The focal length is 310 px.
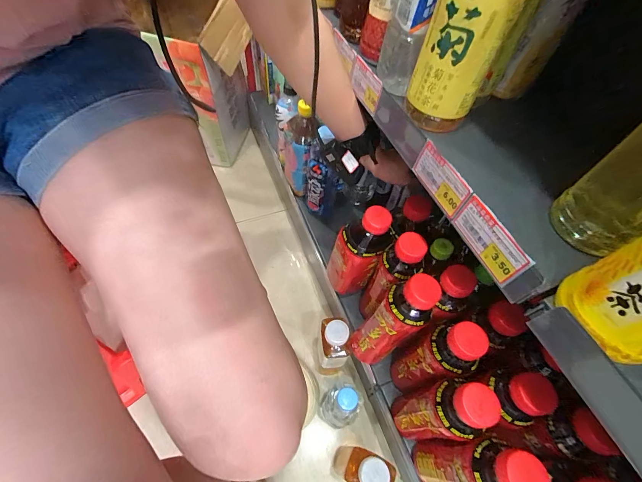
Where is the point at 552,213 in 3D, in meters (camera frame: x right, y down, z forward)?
(0.205, -0.024, 0.270)

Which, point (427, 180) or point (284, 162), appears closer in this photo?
point (427, 180)

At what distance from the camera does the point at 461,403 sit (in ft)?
1.002

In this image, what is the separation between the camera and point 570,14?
0.993 ft

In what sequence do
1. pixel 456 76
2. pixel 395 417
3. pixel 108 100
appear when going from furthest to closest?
pixel 395 417 → pixel 456 76 → pixel 108 100

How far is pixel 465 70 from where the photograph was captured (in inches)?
10.95

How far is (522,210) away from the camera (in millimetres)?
300

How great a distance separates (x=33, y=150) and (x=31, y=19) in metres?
0.096

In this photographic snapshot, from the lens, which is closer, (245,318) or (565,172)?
(245,318)

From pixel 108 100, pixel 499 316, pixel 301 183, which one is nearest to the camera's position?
pixel 108 100

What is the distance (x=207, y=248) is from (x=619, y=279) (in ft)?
0.862

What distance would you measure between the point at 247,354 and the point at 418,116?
29.1 cm

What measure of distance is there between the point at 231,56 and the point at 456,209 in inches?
27.09

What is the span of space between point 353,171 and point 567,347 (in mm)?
318

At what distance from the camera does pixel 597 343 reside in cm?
19.6

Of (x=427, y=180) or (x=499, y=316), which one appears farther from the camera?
(x=499, y=316)

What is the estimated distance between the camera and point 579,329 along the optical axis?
0.672 ft

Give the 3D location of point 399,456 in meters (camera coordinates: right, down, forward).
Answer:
(0.143, 0.393, 0.559)

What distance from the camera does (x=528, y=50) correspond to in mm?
332

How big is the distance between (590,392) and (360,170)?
34.6 cm

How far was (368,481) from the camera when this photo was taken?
1.305 ft

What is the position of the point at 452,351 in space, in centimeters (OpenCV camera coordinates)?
(14.8, 12.3, 34.2)

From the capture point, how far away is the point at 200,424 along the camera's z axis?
7.59 inches
